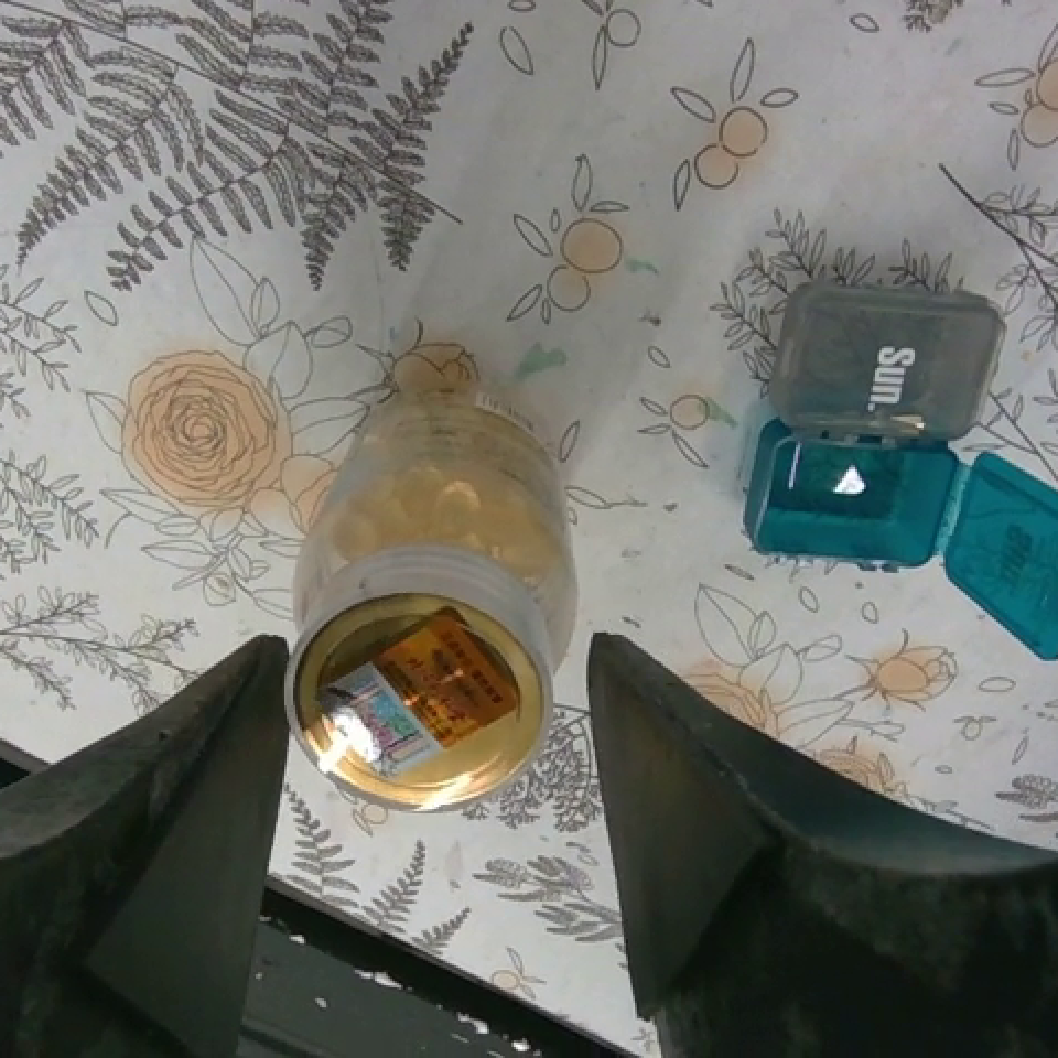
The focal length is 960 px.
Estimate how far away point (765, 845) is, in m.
0.070
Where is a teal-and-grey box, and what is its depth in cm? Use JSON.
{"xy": [882, 455], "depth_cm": 19.4}
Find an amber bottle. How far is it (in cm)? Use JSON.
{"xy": [435, 580], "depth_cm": 13.3}
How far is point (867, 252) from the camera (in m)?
0.198
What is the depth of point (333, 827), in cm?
27.0
